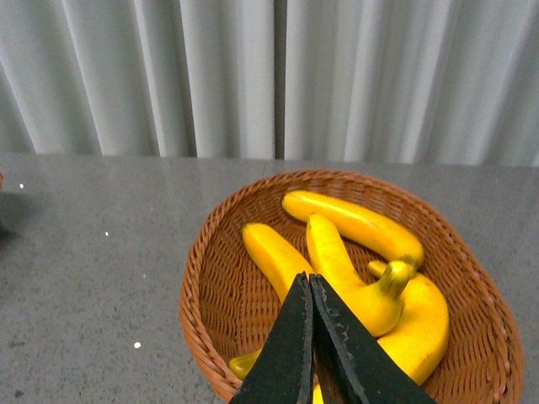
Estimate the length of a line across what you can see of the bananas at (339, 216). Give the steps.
True size ≈ 17.5 cm
Edges: (287, 193), (423, 255)
Apparent size = √((423 - 287)² + (255 - 193)²) = 149 px
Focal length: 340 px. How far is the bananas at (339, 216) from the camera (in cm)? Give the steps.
Distance from the camera = focal length · true size / apparent size = 340 · 17.5 / 149 = 39.9 cm
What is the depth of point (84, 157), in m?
0.663
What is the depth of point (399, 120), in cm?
61.4
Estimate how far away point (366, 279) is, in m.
0.355
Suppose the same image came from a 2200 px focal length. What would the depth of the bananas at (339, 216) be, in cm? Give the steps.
Distance from the camera = focal length · true size / apparent size = 2200 · 17.5 / 149 = 258.4 cm
